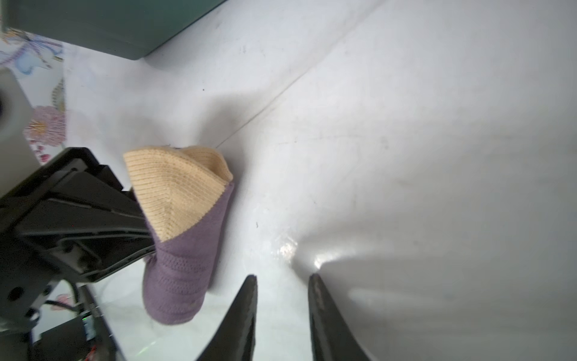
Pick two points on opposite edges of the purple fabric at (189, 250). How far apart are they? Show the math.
Physical span: about 3.5 cm
Opposite edges: (154, 241), (215, 257)
Span in pixels = sqrt((215 - 154)^2 + (257 - 241)^2) = 63 px
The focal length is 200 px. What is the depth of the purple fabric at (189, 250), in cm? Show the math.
Distance from the camera = focal length * physical span / span in pixels = 200 * 3.5 / 63 = 11.1 cm
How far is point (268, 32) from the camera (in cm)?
10.2
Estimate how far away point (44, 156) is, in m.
0.508
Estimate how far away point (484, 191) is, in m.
0.060
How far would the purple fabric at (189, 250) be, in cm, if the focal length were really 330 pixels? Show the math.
Distance from the camera = focal length * physical span / span in pixels = 330 * 3.5 / 63 = 18.3 cm
